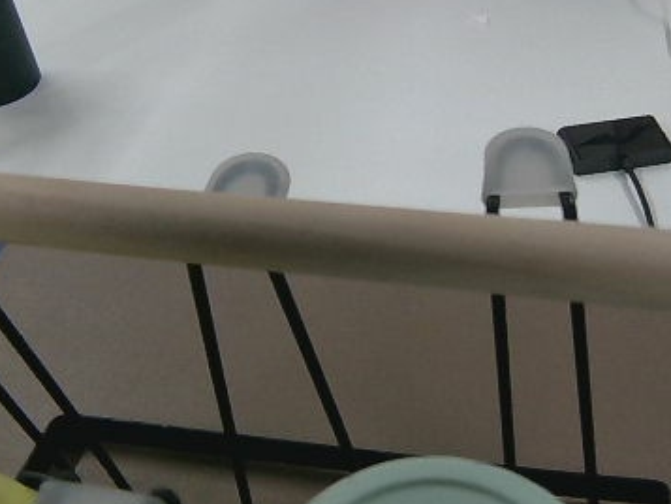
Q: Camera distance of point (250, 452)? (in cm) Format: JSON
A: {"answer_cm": 33.9}
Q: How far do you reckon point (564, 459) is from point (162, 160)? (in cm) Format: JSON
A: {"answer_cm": 44.1}
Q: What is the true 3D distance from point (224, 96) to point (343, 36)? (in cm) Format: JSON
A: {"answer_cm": 13.3}
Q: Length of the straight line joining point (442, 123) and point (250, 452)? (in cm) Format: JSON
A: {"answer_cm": 38.9}
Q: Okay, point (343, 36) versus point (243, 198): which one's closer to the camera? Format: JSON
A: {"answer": "point (243, 198)"}
